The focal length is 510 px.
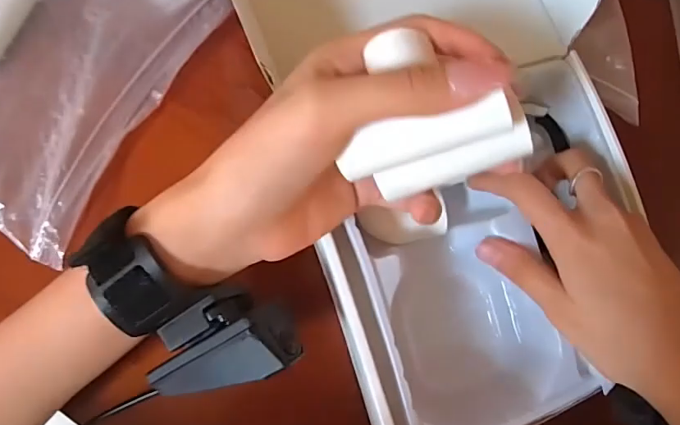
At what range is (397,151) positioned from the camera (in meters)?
0.169

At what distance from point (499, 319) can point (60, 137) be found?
10.58 inches

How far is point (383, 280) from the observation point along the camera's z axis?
0.226m

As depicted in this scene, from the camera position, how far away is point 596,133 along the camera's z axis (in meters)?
0.257

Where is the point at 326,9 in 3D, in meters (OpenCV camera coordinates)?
(-0.003, -0.101, 0.237)

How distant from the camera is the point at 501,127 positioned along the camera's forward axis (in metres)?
0.157

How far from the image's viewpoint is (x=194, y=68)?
0.927 feet

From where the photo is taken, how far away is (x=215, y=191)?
0.550 feet

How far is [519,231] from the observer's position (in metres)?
0.231

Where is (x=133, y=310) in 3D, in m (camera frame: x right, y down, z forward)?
(-0.078, 0.037, 0.179)

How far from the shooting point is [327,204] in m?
0.203

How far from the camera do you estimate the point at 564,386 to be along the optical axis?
22.6 cm

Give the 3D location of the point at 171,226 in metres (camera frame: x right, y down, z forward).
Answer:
(-0.060, 0.005, 0.173)
